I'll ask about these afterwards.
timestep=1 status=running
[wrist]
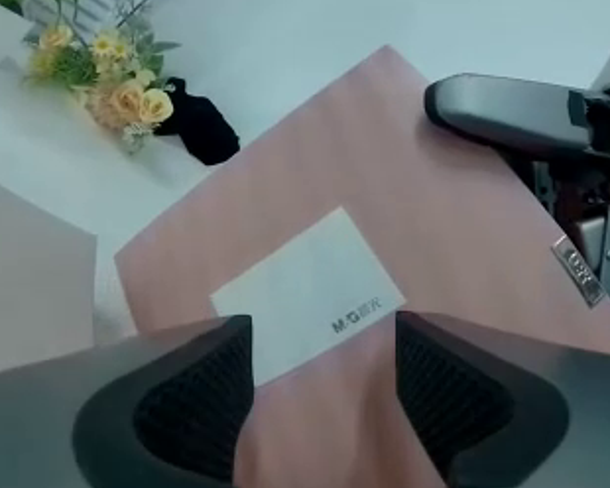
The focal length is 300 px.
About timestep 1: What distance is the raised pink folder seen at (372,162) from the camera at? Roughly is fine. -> 14 centimeters.
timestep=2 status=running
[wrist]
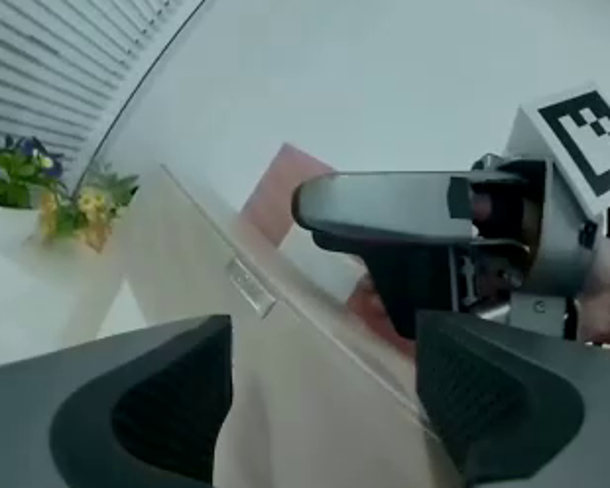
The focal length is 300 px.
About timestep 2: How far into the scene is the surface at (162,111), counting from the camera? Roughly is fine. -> 58 centimeters.
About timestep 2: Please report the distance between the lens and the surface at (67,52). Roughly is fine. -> 32 centimeters.
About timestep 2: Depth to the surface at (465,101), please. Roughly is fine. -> 74 centimeters.
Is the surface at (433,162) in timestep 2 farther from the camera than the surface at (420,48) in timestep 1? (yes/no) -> Yes.
